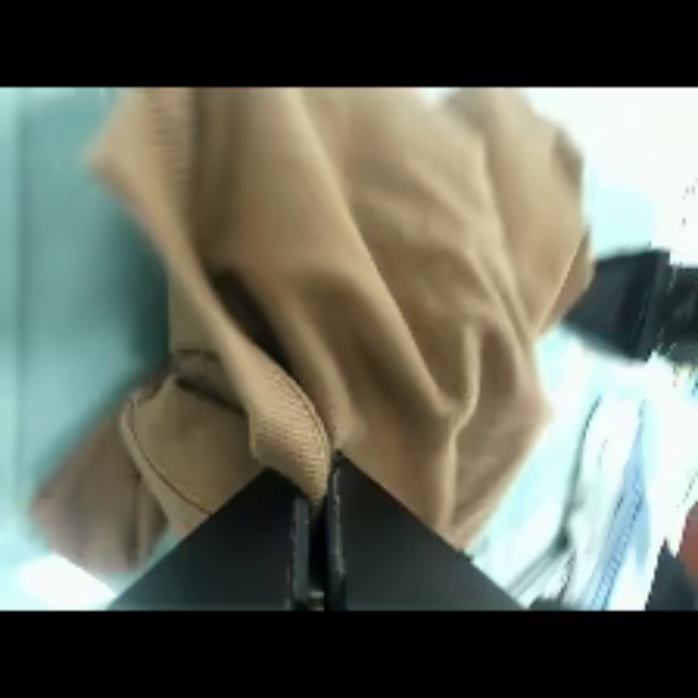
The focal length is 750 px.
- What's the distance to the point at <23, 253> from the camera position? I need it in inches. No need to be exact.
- 7 in
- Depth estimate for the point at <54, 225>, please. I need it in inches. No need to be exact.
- 7 in
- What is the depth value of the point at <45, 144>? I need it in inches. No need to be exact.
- 7 in
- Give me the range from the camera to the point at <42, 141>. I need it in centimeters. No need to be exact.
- 18 cm
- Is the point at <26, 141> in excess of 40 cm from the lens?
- no
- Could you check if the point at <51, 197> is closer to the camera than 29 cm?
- yes
